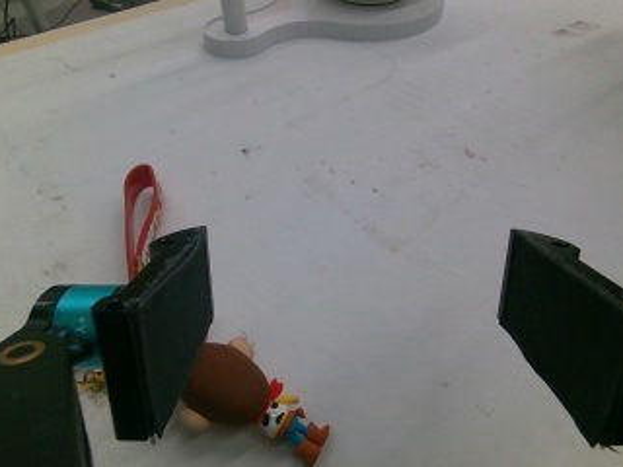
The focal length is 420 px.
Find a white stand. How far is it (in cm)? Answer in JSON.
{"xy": [238, 34], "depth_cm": 36.3}
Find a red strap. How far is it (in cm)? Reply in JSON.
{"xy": [141, 179], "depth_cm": 24.0}
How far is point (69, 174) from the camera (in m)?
0.260
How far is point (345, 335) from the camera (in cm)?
18.9
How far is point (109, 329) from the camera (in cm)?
6.8
